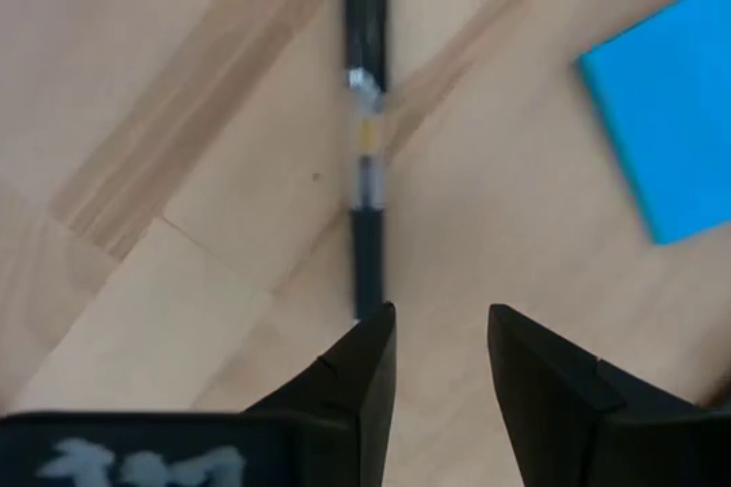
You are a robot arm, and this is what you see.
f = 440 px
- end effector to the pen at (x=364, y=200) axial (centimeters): 5
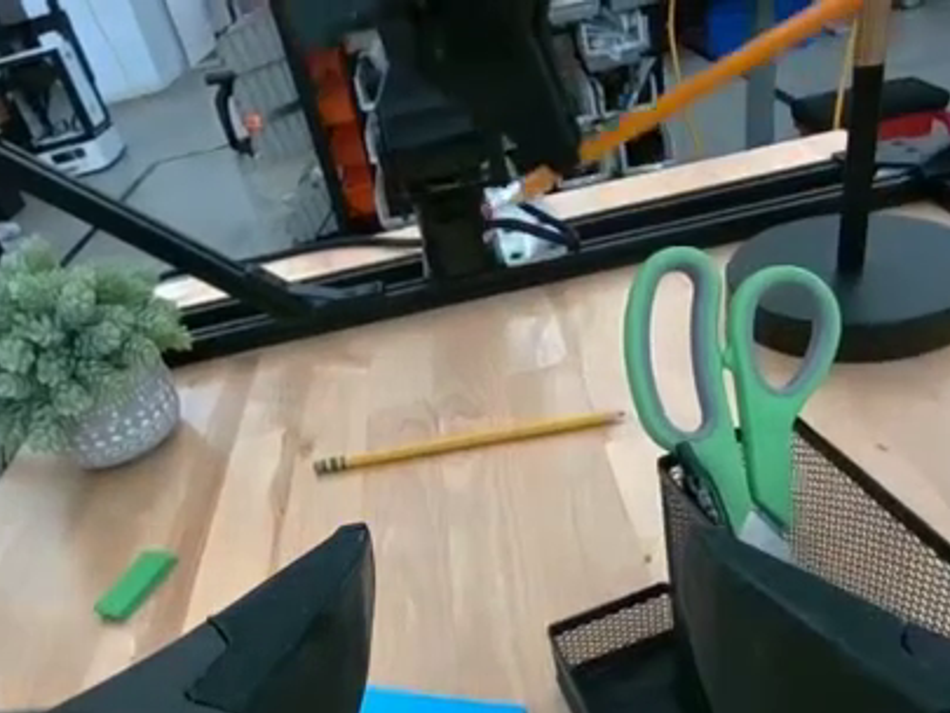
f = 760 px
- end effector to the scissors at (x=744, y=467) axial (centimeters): 14
